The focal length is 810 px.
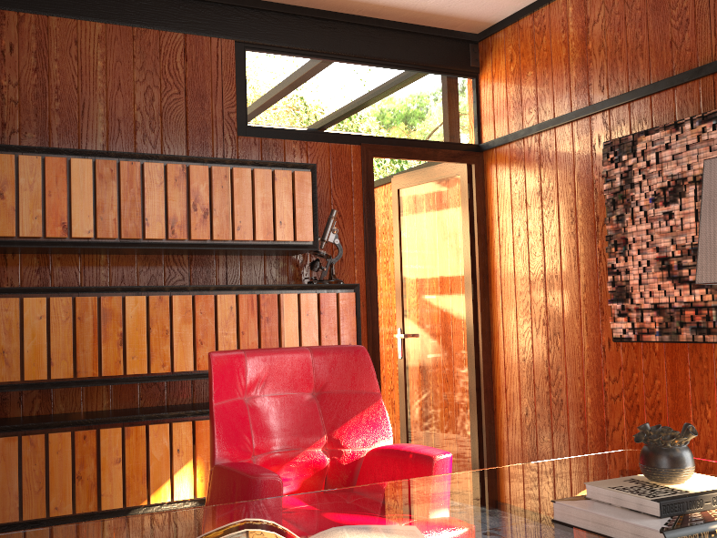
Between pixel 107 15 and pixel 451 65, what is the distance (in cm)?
180

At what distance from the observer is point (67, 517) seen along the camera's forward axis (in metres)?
3.06

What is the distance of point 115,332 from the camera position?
10.4ft

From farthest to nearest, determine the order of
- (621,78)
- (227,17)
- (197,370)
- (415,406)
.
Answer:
(415,406) → (227,17) → (621,78) → (197,370)

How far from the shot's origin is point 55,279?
337 centimetres

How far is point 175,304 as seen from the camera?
10.7 feet

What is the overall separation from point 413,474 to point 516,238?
6.88ft

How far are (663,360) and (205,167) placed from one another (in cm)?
205

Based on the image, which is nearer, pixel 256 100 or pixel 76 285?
pixel 76 285

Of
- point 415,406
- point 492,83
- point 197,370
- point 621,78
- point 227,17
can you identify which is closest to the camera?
point 197,370

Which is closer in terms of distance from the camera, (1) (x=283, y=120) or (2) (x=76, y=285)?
(2) (x=76, y=285)

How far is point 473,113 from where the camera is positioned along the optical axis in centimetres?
444

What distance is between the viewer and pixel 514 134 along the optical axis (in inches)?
163

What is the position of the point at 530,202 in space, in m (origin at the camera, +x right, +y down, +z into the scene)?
(0.86, -0.33, 4.06)

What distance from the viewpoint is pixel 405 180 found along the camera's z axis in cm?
486

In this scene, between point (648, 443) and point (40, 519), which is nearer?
point (648, 443)

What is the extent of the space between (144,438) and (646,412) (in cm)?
207

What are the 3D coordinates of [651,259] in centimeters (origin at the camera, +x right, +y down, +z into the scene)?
(119, -4, 329)

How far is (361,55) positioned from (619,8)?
126 cm

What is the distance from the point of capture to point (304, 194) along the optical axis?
357 centimetres

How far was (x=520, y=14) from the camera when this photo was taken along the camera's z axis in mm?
4101

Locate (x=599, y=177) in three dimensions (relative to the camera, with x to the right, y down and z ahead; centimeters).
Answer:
(108, -41, 364)

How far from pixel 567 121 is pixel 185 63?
179 centimetres
